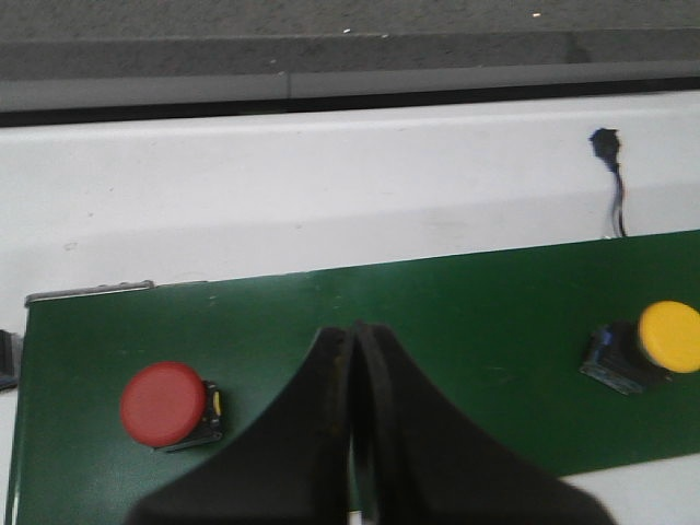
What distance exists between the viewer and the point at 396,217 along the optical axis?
0.45 metres

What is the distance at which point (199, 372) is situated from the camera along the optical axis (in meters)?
0.33

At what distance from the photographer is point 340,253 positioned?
1.424 feet

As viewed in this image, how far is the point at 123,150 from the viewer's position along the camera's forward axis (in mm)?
462

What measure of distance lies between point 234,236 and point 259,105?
0.14m

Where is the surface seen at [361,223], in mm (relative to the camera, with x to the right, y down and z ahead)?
(9, -12, 447)

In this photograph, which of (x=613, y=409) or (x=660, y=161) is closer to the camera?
(x=613, y=409)

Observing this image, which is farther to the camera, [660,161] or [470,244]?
[660,161]

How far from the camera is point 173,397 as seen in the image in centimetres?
25.9

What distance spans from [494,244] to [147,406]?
0.30 m

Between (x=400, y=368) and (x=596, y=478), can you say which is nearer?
(x=400, y=368)

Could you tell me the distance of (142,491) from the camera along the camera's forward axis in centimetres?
29.7

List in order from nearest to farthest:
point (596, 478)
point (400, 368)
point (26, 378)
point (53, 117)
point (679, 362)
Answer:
point (400, 368) < point (679, 362) < point (26, 378) < point (596, 478) < point (53, 117)

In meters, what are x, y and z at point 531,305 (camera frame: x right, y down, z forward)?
(0.119, 0.045, 0.356)

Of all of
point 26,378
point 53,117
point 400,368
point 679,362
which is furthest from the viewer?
point 53,117

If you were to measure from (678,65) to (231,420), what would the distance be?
1.662ft

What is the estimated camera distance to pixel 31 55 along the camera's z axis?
39.6 cm

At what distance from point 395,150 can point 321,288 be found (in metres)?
0.18

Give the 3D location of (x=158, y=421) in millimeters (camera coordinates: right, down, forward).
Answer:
(-91, 86, 255)

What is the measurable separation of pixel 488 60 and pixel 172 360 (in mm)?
341

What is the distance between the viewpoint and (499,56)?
45.0 centimetres

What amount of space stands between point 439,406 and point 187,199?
397 mm

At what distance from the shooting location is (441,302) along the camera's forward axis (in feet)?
1.16
